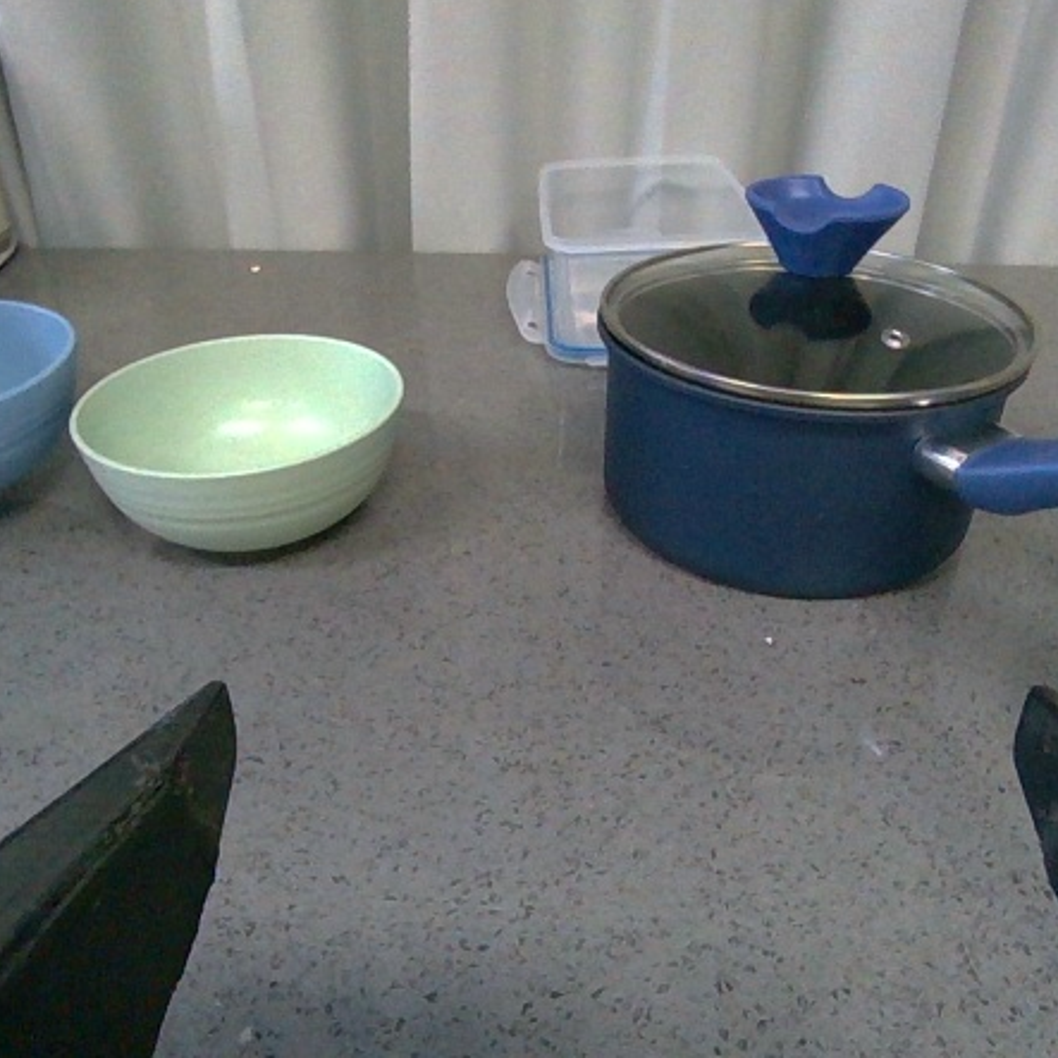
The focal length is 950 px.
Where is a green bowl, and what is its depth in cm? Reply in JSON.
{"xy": [232, 443], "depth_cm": 44.4}
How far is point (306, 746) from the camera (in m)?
0.30
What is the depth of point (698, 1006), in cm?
22.6
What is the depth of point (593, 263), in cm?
52.5
